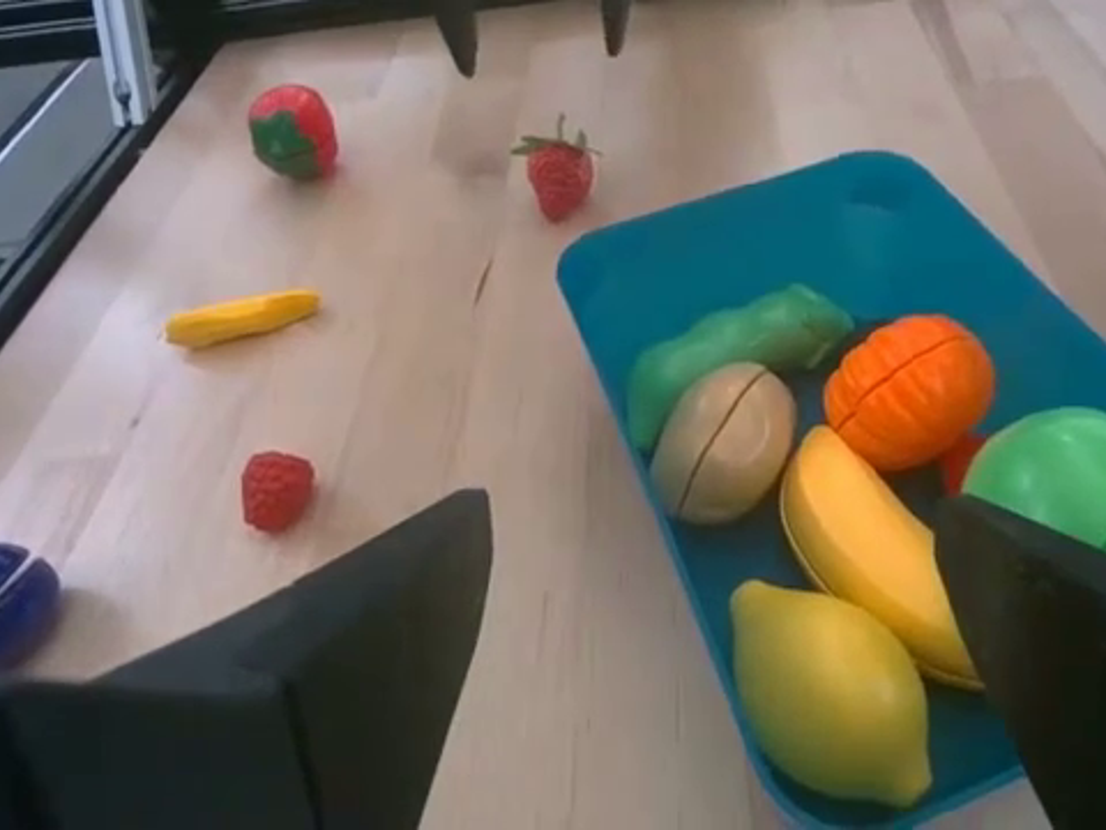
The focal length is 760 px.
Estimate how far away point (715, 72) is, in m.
0.446
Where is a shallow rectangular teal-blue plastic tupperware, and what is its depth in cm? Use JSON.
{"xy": [851, 227], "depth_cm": 27.1}
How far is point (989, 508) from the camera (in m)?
0.098
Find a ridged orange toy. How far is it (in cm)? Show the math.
Pixel: (908, 390)
Edge pixels: (846, 441), (975, 338)
Size in pixels = √((975 − 846)² + (441 − 338)²) = 165 px
True size ≈ 5.1 cm
Depth = focal length × true size / size in pixels = 760 × 5.1 / 165 = 23.5 cm
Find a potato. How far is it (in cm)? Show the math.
Pixel: (724, 448)
Edge pixels: (687, 520), (763, 368)
Size in pixels = √((763 − 687)² + (520 − 368)²) = 170 px
True size ≈ 5.4 cm
Depth = focal length × true size / size in pixels = 760 × 5.4 / 170 = 24.1 cm
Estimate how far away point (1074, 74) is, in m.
0.402
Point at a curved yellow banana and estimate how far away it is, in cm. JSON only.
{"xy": [862, 542], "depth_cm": 20.9}
